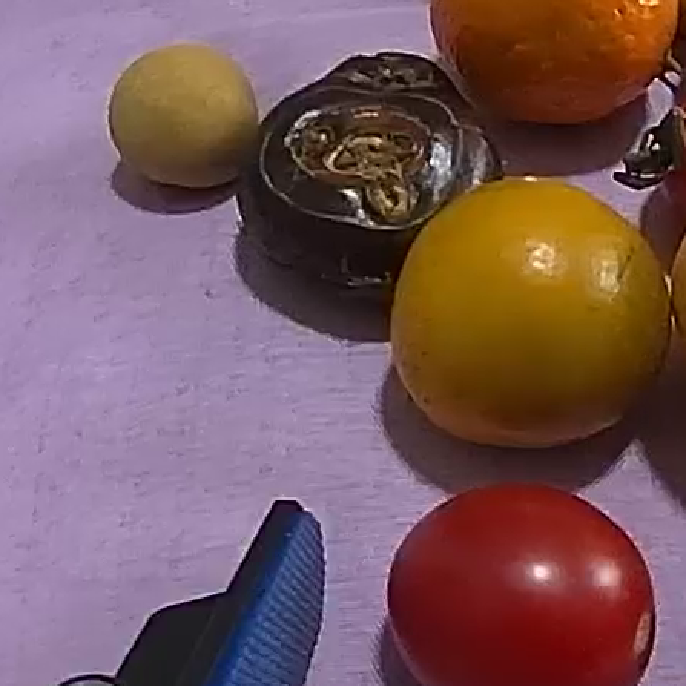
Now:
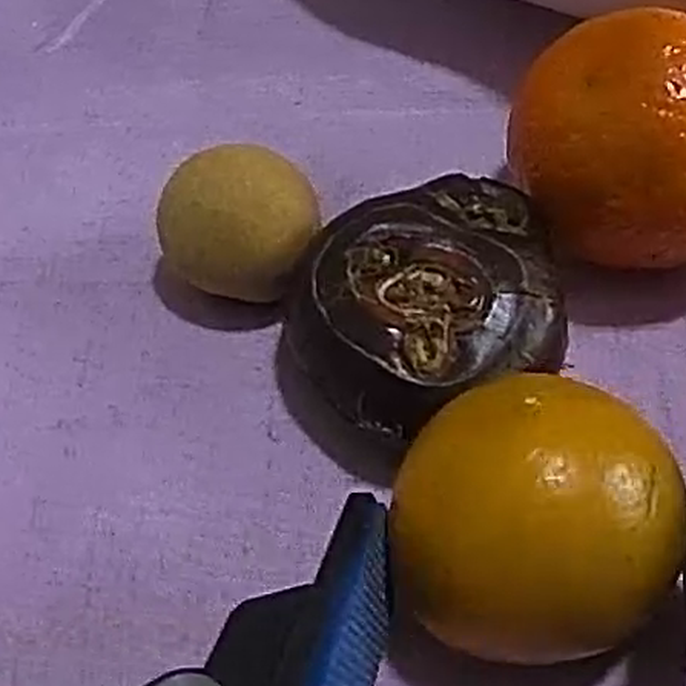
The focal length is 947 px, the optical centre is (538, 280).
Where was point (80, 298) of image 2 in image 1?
[48, 193]
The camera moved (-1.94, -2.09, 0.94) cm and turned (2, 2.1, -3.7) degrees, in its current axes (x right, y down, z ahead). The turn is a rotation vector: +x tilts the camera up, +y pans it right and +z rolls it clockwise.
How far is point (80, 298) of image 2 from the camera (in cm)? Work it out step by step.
Same point in image 1: (48, 193)
Lens distortion: too large to triangulate
Estimated depth ≈ 15.5 cm
